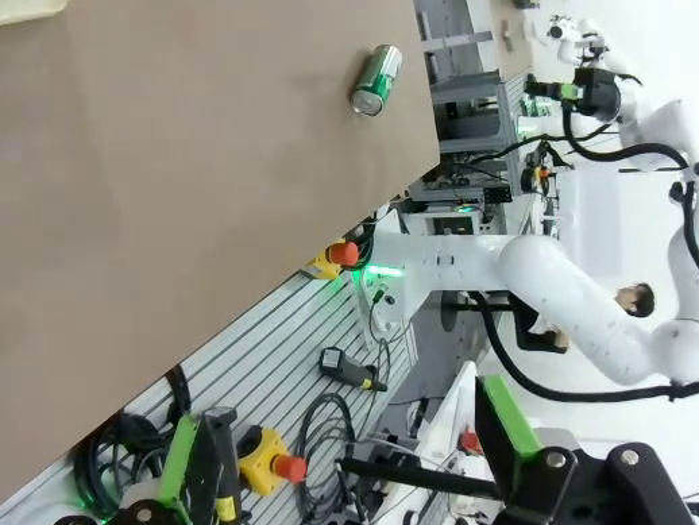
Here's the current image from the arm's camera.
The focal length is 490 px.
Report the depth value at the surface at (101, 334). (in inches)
about 15.2in
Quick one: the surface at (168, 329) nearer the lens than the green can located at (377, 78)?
yes
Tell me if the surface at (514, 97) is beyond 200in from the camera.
no
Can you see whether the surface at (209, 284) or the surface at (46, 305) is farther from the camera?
the surface at (209, 284)
